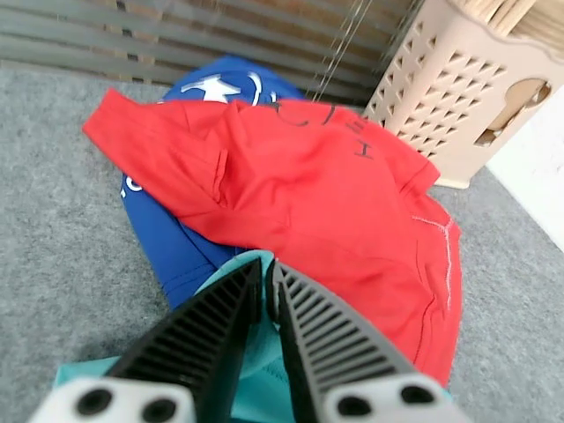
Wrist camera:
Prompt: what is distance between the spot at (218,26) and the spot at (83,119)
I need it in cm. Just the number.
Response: 17.2

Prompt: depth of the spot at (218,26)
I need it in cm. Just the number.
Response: 39.2

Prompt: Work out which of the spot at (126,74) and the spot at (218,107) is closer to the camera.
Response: spot at (218,107)

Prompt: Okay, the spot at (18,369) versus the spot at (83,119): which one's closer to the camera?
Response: spot at (18,369)

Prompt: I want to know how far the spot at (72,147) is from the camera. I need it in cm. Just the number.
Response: 27.0

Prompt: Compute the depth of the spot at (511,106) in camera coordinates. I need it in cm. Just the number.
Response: 38.8

